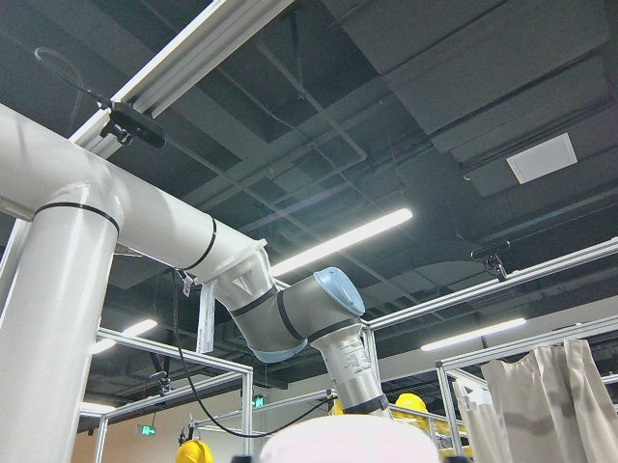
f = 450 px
Say the depth of the surface at (429, 312). A rough figure will do. Tell me briefly.

Approximately 1.5 m.

For the surface at (9, 312) and the surface at (513, 70), whose distance to the camera is larger? Tell me briefly.

The surface at (513, 70) is further.

Which is at a greater distance from the camera, the surface at (150, 189) or the surface at (385, 60)? Tell me briefly.

The surface at (385, 60), I'd say.

In three-dimensional space, how far apart are the surface at (429, 312) and the surface at (150, 189)? A rough figure will do. Tell me briefly.

Around 1.1 m, point to point.

Who is nearer to the camera, the surface at (567, 416) or the surface at (491, 426)? Tell me briefly.

The surface at (567, 416) is nearer the lens.

Report the point-to-point distance between the surface at (491, 426) and the surface at (513, 70). A rough figure will do. Tell me briefly.

approx 2.2 m

Compute the norm of the vector from the surface at (9, 312) to the surface at (567, 416). A rough figure will do. Tell me briefly.

Roughly 1.8 m in a straight line.

